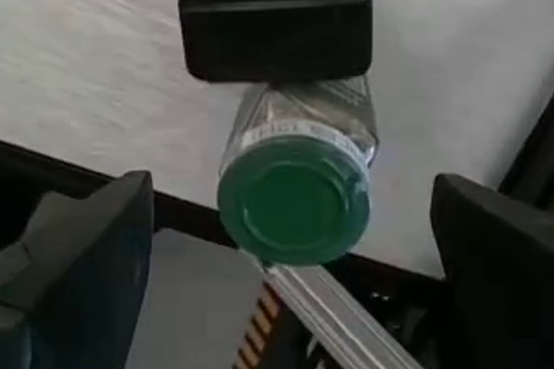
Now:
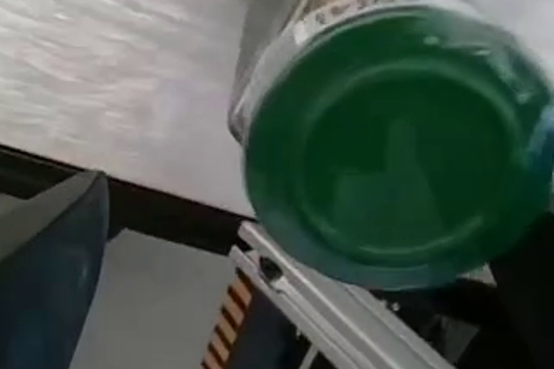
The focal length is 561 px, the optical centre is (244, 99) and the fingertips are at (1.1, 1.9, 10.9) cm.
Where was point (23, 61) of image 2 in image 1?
[97, 113]
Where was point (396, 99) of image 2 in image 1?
[289, 176]
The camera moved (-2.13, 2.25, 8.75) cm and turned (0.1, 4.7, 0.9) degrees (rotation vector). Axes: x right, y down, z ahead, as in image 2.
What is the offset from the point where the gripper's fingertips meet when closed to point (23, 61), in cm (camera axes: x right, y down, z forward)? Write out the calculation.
Same point in image 1: (97, 113)
Lens distortion: small
Corrected for the turn = (97, 113) rotated by (-0.1, -4.7, -0.9) degrees = (47, 117)
Disparity in y = 117 - 61 = 56 px
Pixels from centre = 117 - 99 = 18 px
Depth = (focal length × move down - pixels from centre × move ahead) / disparity = (561 × 2.25 - 18 × 8.75) / 56 = (1262.25 - 157.5) / 56 = 1104.75 / 56 = 19.7 cm
Right of the camera = (x - centre x) × depth / focal length = (23 - 244) × 19.7 / 561 = -7.8 cm
Down from the camera = (y - centre y) × depth / focal length = (61 - 99) × 19.7 / 561 = -1.3 cm
From the fingertips = (right, down, depth) - fingertips = (-7.8, -1.3, 19.7) - (1.1, 1.9, 10.9) = (-8.9, -3.2, 8.8) cm
Would closing now pinch that exact spot? no
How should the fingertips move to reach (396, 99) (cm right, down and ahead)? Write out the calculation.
Same point in image 1: (289, 176)
Lens distortion: small
Corrected for the turn = (289, 176) rotated by (-0.1, -4.7, -0.9) degrees = (244, 176)
Disparity in x = 244 - 396 = -152 px
Pixels from centre = 244 - 244 = 0 px
Depth = (focal length × move right - pixels from centre × move ahead) / disparity = (561 × (-2.13) - 0 × 8.75) / (-152) = (-1194.93 - 0) / (-152) = -1194.93 / (-152) = 7.9 cm
Right of the camera = (x - centre x) × depth / focal length = (396 - 244) × 7.9 / 561 = 2.1 cm
Down from the camera = (y - centre y) × depth / focal length = (99 - 99) × 7.9 / 561 = 0.0 cm
From the fingertips = (right, down, depth) - fingertips = (2.1, 0.0, 7.9) - (1.1, 1.9, 10.9) = (1.0, -1.9, -3.0) cm
Would closing now pinch that exact spot? no
